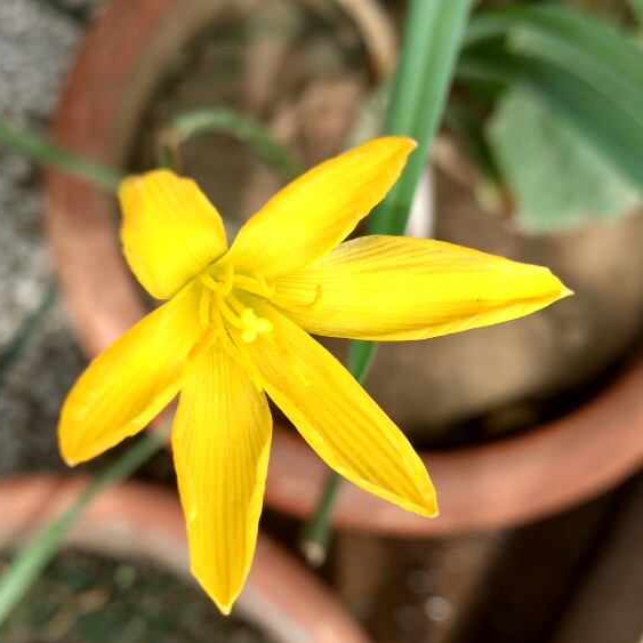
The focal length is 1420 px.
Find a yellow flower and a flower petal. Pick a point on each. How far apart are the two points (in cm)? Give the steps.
Yellow flower: pixel (272, 343), depth ≈ 16.4 cm
Flower petal: pixel (410, 289), depth ≈ 15.7 cm
Offset in the image plane ≈ 1.6 cm
Depth offset = 16.4 − 15.7 = 0.7 cm
Total distance = √(offset in the image plane² + depth offset²) = √(1.6² + 0.7²) = 1.7 cm
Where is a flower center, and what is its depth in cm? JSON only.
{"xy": [233, 303], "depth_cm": 16.5}
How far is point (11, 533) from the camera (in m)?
0.233
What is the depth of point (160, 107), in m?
0.245
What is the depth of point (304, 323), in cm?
16.6
